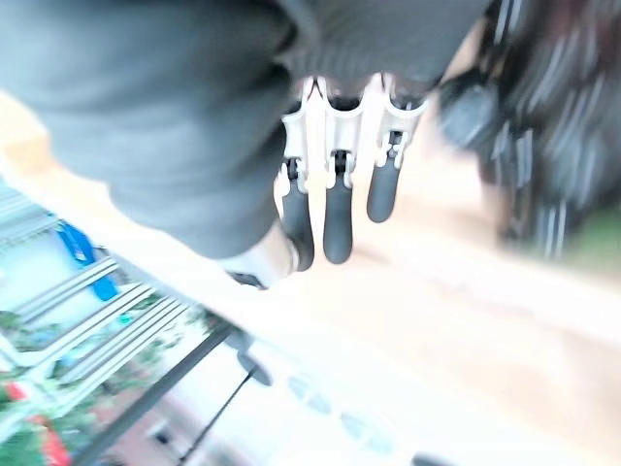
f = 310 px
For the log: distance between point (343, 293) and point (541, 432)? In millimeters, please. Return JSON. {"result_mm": 98}
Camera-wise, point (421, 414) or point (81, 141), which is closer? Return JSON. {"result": "point (81, 141)"}
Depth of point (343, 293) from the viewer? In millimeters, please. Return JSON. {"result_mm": 169}
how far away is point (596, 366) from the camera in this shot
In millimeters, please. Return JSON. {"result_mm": 139}
